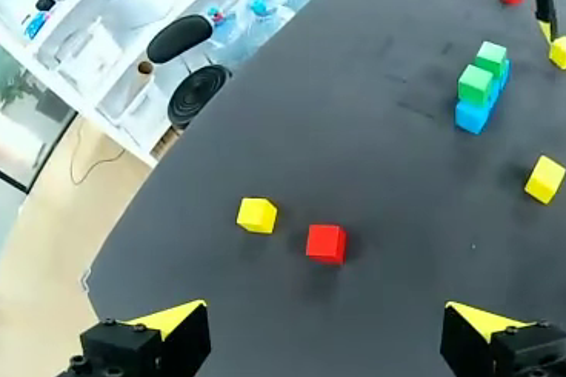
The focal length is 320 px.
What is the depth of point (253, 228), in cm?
34.6
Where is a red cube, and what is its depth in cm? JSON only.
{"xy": [328, 239], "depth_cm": 30.5}
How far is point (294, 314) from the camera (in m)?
0.311
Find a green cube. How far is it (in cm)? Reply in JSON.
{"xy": [474, 80], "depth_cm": 29.6}
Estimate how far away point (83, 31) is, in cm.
100.3
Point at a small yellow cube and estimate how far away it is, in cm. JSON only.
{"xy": [563, 51], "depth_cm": 31.0}
